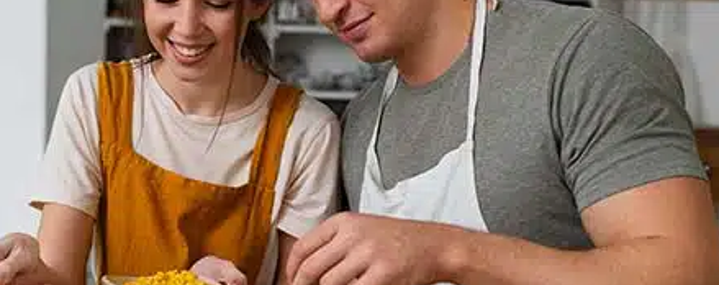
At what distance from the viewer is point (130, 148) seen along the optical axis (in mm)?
1376

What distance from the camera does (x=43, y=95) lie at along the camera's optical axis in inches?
92.1

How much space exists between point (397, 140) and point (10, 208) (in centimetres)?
132

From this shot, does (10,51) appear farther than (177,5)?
Yes

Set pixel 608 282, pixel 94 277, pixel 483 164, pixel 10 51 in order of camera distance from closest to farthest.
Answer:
1. pixel 608 282
2. pixel 483 164
3. pixel 94 277
4. pixel 10 51

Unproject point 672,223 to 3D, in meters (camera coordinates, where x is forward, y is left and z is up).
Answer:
(1.01, -0.28, -0.07)

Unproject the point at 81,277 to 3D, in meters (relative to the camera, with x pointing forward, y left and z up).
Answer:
(1.37, 0.35, -0.17)

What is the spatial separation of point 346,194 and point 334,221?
50cm

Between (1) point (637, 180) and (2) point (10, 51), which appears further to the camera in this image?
(2) point (10, 51)

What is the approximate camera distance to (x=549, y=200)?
1.21 metres

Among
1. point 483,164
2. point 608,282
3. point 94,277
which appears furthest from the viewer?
point 94,277

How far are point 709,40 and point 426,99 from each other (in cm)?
311

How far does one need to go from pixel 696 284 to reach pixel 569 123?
0.22 m

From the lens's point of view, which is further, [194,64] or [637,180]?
[194,64]

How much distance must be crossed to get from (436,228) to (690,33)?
135 inches

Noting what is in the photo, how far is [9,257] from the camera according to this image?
45.2 inches

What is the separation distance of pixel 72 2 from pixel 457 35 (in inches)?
54.2

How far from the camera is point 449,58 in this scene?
4.26ft

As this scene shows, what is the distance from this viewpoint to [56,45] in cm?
239

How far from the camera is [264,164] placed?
1396mm

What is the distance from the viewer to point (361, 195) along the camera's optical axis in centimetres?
137

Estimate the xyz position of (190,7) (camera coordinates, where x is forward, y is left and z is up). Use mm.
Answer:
(1281, 198, 159)

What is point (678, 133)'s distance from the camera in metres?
1.07
